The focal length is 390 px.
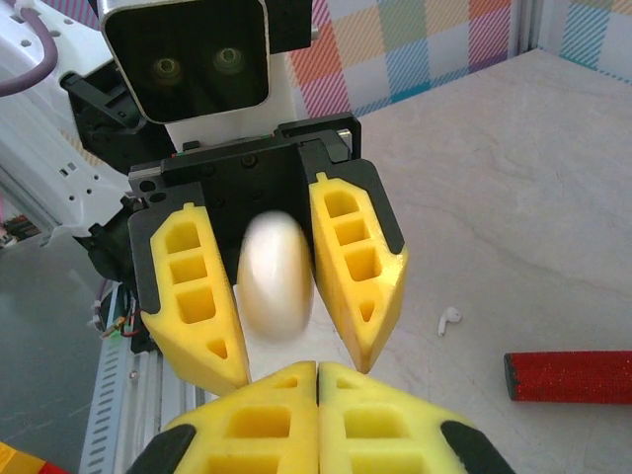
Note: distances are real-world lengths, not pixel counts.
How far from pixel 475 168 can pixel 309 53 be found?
366mm

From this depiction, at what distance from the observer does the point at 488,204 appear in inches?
19.54

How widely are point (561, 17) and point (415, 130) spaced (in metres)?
0.35

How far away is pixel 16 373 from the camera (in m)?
0.52

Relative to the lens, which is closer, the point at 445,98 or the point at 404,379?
the point at 404,379

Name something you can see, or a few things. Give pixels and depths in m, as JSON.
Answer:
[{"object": "white pebble-like charging case", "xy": [277, 276], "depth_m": 0.123}]

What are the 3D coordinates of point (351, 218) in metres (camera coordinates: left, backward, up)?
(-0.013, -0.129, 0.006)

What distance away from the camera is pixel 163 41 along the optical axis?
10.3 centimetres

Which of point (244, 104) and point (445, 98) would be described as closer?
point (244, 104)

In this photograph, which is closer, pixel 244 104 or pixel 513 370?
pixel 244 104

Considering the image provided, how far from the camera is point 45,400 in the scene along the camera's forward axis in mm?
472

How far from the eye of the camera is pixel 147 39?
0.10 metres

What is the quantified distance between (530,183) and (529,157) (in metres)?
0.06

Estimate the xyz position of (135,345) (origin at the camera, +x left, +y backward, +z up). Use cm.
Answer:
(21.8, -47.8, -13.2)

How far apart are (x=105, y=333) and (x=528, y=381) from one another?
494 millimetres

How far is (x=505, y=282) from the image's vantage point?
0.41 meters

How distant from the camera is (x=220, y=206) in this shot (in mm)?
160

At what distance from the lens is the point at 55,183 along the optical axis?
38.7cm
